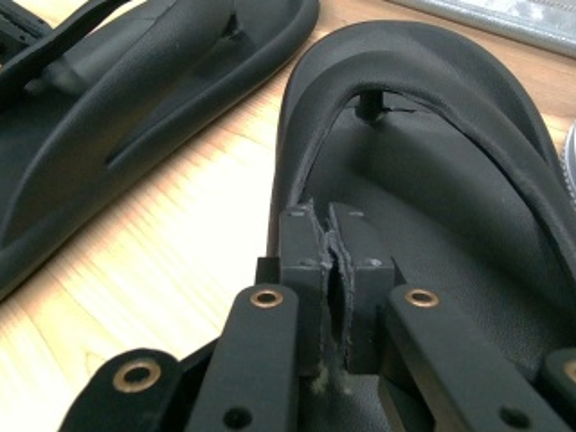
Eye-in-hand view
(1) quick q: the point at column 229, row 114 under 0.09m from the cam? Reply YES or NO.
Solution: NO
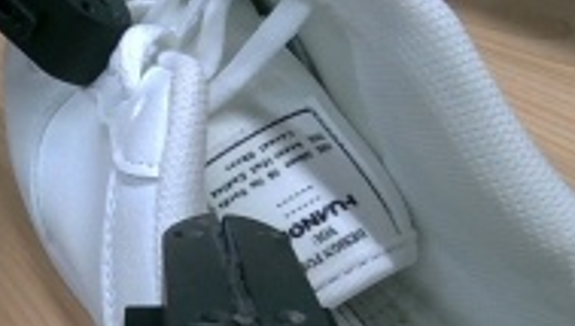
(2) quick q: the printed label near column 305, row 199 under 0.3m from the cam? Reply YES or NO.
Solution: YES
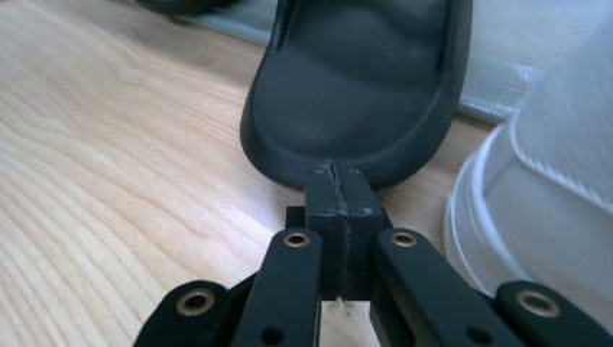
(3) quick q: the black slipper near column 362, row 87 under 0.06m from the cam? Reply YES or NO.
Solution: NO
